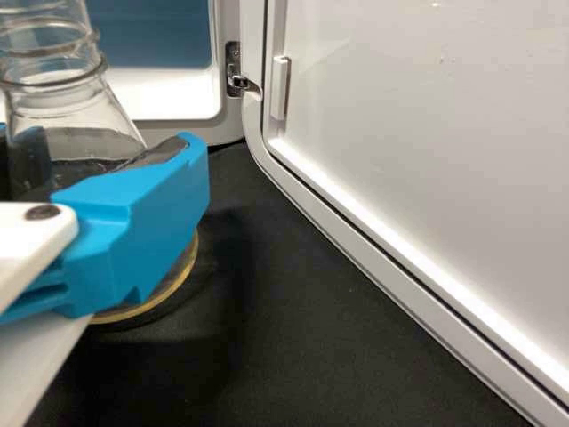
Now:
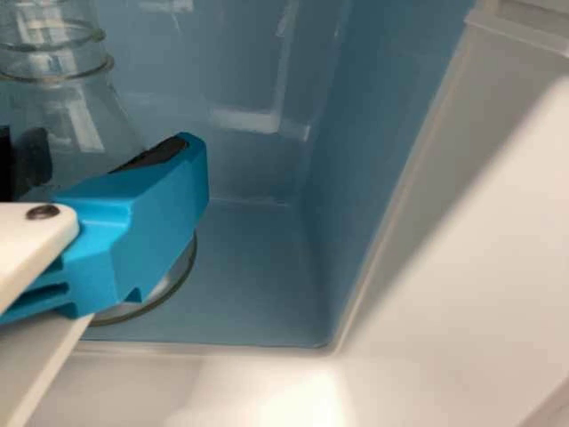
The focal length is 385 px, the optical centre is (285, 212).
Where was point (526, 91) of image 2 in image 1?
out of view
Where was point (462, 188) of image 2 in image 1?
out of view
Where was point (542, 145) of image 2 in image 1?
out of view
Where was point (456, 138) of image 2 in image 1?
out of view
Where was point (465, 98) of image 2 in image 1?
out of view
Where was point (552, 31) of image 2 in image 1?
out of view
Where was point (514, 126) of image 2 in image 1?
out of view
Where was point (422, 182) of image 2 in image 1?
out of view
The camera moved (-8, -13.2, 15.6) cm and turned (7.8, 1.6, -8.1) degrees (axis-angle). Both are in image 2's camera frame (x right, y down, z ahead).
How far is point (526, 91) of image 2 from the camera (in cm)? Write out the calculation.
Same point in image 1: out of view, so can't triangulate
Depth ≈ 10.3 cm
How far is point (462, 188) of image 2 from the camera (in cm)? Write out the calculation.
Same point in image 1: out of view, so can't triangulate
Depth ≈ 12.5 cm
